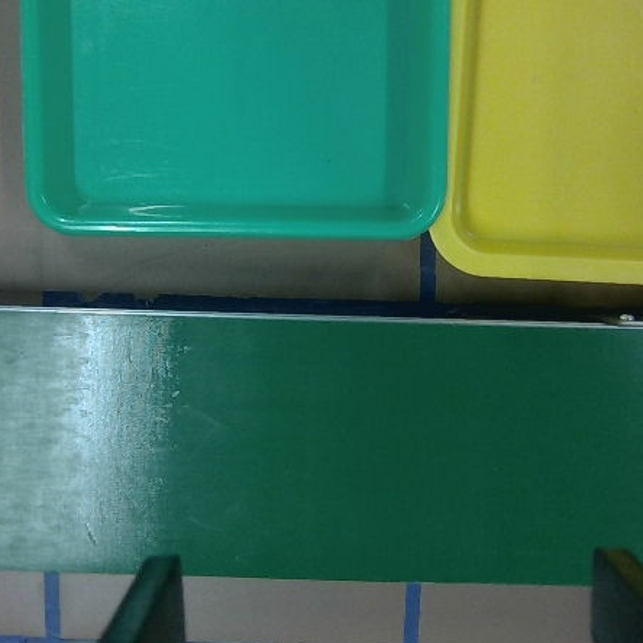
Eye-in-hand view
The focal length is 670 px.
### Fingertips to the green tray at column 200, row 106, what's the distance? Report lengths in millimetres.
332 mm

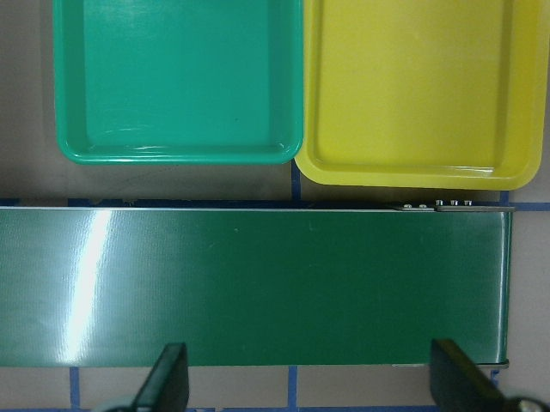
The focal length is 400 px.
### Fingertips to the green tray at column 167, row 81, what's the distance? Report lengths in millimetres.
346 mm

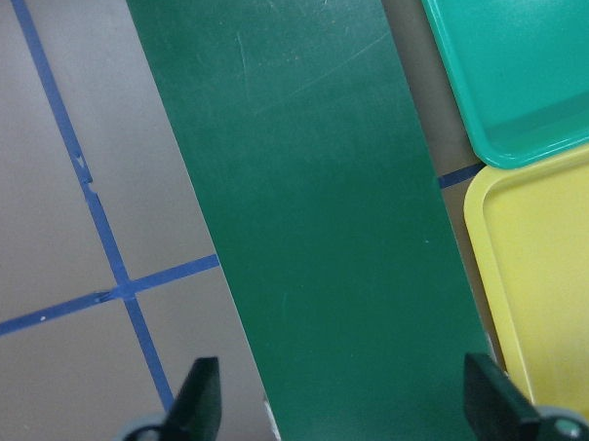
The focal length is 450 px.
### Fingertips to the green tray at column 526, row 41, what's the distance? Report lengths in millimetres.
308 mm

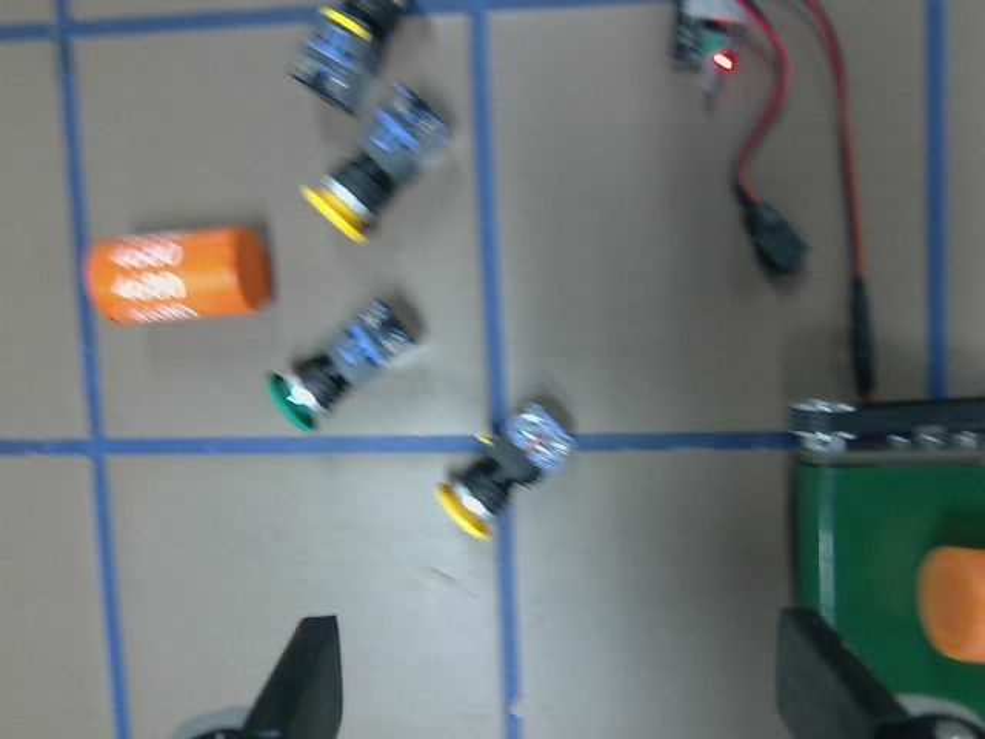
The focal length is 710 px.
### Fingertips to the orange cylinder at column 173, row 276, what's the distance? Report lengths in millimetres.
307 mm

